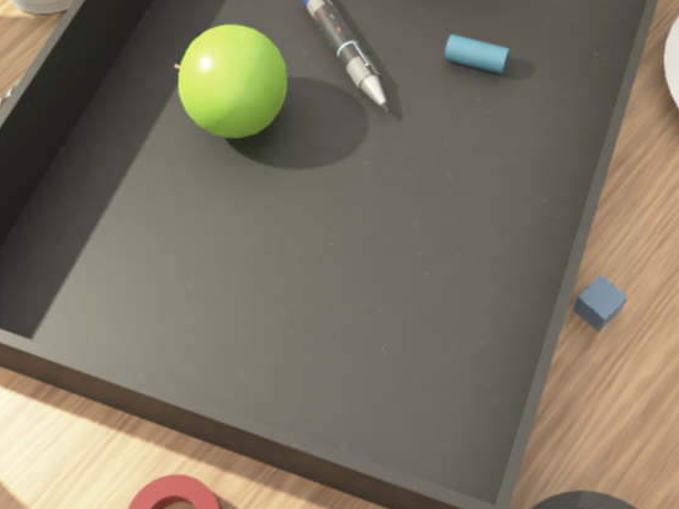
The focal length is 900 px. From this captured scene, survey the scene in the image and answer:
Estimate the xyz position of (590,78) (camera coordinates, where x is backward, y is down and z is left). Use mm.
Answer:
(-687, -135, -193)

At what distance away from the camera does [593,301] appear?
582mm

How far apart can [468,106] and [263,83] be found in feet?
0.527

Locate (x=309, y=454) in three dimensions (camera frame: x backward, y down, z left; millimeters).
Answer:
(-499, 110, 16)

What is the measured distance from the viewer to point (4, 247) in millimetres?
659

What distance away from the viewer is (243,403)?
1.938ft

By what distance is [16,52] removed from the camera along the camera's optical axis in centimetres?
74.7

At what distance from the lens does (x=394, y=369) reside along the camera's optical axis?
1.945 feet

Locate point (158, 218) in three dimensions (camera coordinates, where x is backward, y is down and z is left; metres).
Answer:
(-0.660, -0.026, 0.131)

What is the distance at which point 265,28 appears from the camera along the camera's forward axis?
734mm

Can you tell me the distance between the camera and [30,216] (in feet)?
2.197

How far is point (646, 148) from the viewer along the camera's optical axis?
65.8 centimetres

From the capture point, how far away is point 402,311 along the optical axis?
611 mm
